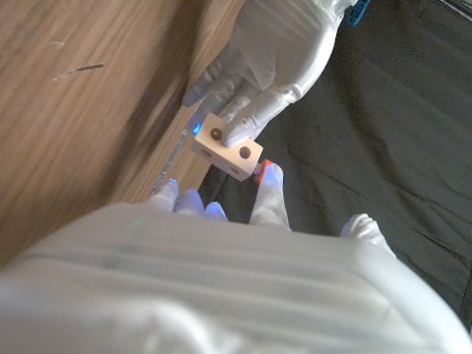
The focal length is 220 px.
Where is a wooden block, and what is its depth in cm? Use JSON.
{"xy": [236, 158], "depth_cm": 20.9}
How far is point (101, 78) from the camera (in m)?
0.166
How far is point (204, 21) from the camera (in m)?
0.263
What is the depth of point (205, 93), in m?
0.259
